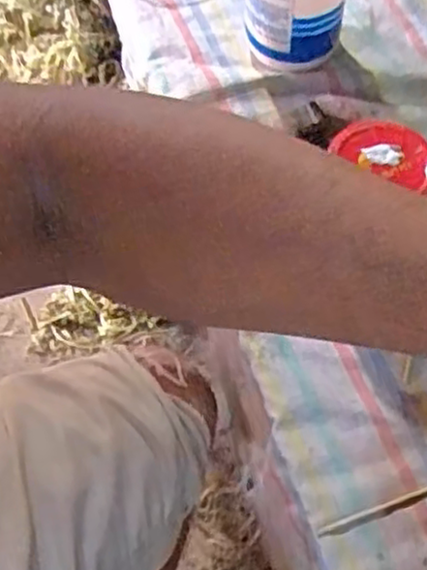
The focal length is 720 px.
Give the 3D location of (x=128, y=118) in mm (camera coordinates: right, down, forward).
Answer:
(-30, -59, 265)

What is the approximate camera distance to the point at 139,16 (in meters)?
0.61

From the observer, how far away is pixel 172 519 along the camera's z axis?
0.51 meters

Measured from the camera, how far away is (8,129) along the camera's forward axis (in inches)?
9.97

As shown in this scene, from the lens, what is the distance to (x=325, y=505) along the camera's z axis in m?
0.40

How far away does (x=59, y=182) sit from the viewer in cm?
25.3

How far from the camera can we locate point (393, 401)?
42.6cm

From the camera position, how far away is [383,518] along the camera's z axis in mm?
396

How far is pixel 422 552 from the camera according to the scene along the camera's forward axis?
15.12 inches

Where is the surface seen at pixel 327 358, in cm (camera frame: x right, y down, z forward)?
(7.2, 4.6, 44.1)

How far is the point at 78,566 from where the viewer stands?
0.47 metres
